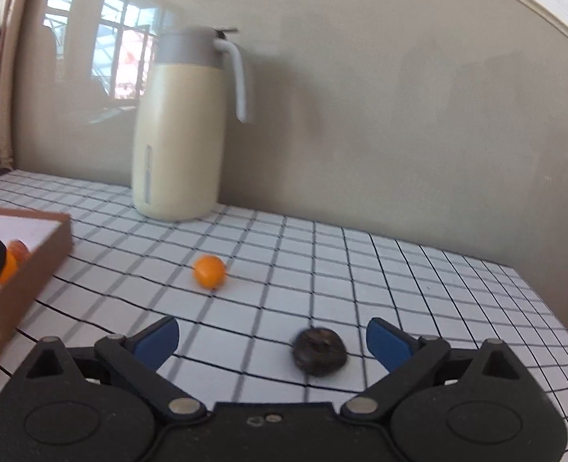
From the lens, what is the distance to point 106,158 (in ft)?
1.719

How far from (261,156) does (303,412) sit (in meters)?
0.474

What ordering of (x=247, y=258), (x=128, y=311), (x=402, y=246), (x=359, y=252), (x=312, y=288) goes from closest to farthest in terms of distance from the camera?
(x=128, y=311) < (x=312, y=288) < (x=247, y=258) < (x=359, y=252) < (x=402, y=246)

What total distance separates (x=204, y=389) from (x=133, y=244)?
0.716ft

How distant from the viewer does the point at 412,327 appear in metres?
0.281

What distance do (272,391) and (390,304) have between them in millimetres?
180

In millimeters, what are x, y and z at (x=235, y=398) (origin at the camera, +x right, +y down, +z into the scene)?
(-32, 112, 178)

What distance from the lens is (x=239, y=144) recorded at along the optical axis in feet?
1.618

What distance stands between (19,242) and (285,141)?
0.414 meters

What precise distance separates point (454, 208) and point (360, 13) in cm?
37.8

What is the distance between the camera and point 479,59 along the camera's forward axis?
385 mm

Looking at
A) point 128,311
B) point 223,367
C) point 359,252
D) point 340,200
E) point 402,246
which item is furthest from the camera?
point 340,200

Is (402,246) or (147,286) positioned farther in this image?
(402,246)

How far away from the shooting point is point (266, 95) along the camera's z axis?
0.460m

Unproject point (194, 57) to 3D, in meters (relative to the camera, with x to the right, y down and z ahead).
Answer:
(-0.112, -0.225, 0.329)

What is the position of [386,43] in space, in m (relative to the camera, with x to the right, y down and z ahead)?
(0.169, -0.310, 0.405)

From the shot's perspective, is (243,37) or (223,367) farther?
(243,37)

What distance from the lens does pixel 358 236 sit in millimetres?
477

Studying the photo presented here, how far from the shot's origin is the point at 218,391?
18.0 centimetres

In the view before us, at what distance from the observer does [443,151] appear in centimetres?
45.8

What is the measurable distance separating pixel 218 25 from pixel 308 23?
150 mm

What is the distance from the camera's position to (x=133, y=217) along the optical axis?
1.296ft

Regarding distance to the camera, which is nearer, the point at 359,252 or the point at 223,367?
the point at 223,367
